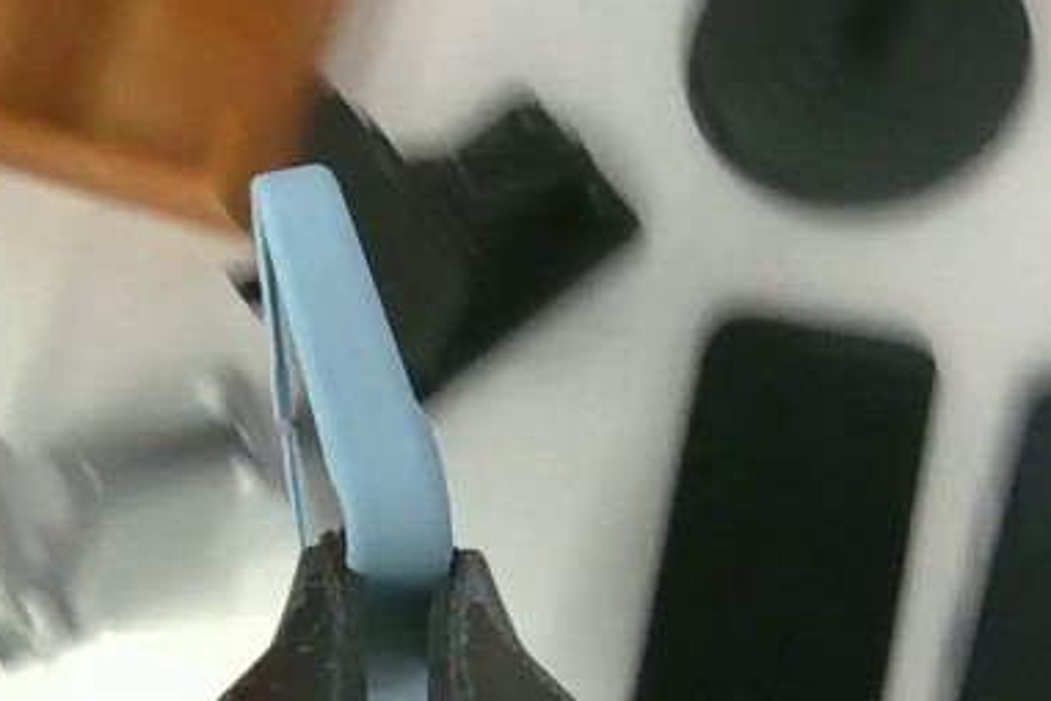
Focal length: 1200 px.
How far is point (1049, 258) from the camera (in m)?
0.386
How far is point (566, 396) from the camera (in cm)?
39.9
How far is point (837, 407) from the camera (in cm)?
37.9
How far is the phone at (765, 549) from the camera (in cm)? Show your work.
Physical size: about 7.2 cm
Edge pixels: (668, 532), (902, 574)
Size in the image = sqrt((902 - 668)^2 + (574 - 532)^2) = 238 px
Depth = focal length * physical size / size in the image = 1200 * 7.2 / 238 = 36.3 cm
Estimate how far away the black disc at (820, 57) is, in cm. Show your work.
Physical size: about 10.8 cm
Edge pixels: (691, 57), (1030, 57)
Size in the image = 1030 - 691 = 339 px
Depth = focal length * physical size / size in the image = 1200 * 10.8 / 339 = 38.2 cm
